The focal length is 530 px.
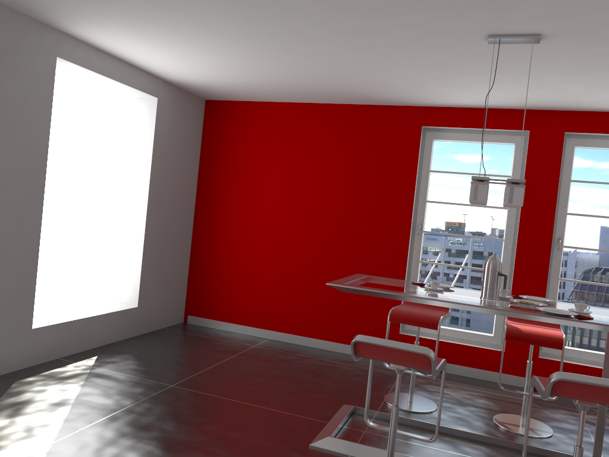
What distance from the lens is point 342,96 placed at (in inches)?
206

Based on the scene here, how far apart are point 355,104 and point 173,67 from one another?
6.18 ft

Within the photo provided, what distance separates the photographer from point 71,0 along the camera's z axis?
3359mm

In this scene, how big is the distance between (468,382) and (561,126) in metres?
2.52

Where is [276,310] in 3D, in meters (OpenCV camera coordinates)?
(-0.30, 0.90, 5.79)

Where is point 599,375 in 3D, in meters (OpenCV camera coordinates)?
(2.65, 1.33, 4.75)

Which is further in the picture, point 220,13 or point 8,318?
point 8,318

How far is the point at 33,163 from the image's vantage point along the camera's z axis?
3.93 metres

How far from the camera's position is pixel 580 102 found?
4.52 m

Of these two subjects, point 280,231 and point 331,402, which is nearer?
point 331,402

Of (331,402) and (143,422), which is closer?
(143,422)

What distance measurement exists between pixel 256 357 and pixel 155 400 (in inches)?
57.2

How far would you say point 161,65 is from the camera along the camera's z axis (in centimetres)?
474

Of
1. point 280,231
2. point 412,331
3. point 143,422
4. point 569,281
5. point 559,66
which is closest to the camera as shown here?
point 143,422

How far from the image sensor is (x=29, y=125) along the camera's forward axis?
152 inches

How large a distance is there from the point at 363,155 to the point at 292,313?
1.86 metres

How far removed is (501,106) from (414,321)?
232 centimetres

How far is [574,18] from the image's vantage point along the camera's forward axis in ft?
9.36

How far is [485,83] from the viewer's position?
14.0 feet

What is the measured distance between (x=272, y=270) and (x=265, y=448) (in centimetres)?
282

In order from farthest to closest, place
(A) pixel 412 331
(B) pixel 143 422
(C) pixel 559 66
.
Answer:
(A) pixel 412 331 → (C) pixel 559 66 → (B) pixel 143 422

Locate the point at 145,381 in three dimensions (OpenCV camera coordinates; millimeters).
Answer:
(-1217, 1172, 4036)

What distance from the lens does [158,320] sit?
224 inches
